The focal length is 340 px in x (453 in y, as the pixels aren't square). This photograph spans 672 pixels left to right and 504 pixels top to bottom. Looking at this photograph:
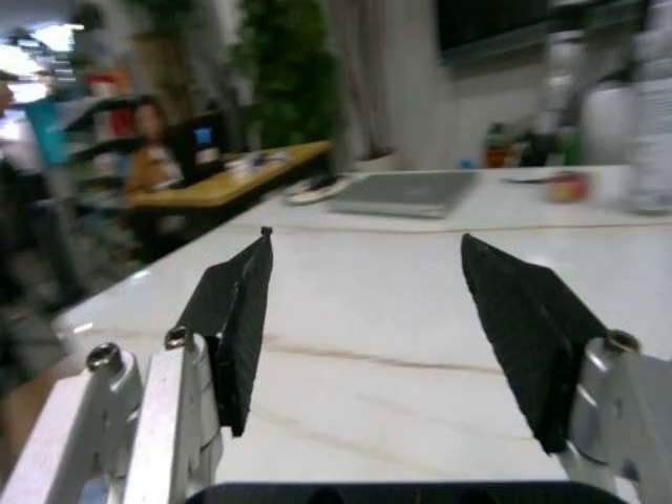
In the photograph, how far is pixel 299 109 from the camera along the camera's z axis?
270.6cm

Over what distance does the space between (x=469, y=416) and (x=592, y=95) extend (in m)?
0.70

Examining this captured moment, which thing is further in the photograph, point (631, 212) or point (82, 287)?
point (82, 287)

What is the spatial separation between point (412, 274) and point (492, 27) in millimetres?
1987

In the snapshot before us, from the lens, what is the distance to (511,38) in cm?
194.0

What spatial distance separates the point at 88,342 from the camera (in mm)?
598

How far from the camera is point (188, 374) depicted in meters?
0.08

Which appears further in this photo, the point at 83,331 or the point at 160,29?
the point at 160,29

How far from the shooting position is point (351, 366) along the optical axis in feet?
1.27

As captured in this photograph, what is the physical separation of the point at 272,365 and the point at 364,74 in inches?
96.74

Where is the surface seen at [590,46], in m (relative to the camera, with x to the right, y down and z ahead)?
(1.389, -0.833, 1.790)

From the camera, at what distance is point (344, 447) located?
0.31 m

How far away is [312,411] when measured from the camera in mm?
350

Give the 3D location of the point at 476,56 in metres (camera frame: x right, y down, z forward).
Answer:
(0.902, -0.925, 2.096)

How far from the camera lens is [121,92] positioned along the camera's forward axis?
272.7 cm

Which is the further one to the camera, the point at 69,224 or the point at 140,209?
the point at 69,224

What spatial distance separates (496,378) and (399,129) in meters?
2.58

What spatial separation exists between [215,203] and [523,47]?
6.230 ft

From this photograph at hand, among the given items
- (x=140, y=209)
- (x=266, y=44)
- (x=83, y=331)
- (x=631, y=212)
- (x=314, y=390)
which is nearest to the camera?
(x=314, y=390)

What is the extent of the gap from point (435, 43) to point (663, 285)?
233.1 centimetres

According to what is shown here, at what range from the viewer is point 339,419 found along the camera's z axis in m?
0.33

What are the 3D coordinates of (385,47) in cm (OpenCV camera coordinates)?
(42.3, -119.9, 261.8)

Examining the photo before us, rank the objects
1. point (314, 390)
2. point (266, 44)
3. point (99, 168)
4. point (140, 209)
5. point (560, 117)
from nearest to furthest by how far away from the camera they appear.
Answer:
1. point (314, 390)
2. point (560, 117)
3. point (140, 209)
4. point (266, 44)
5. point (99, 168)
